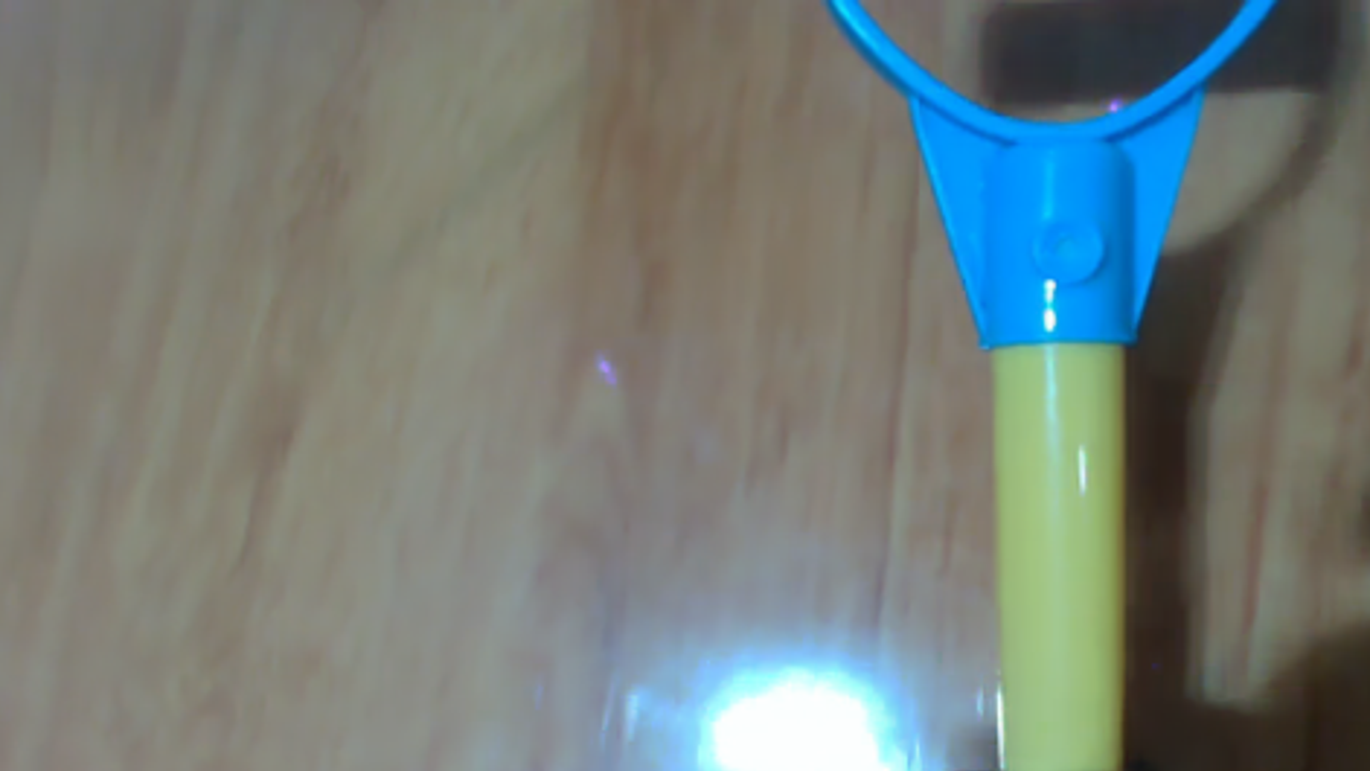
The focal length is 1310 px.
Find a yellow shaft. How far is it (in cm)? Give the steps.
Pixel: (1054, 379)
Edges: (1002, 612), (1124, 612)
Size in pixels = 1124 - 1002 = 122 px
Actual size: about 1.6 cm
Distance = focal length * actual size / size in pixels = 1310 * 1.6 / 122 = 17.2 cm
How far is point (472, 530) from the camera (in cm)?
30.8
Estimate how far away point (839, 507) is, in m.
0.295
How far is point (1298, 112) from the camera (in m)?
0.287
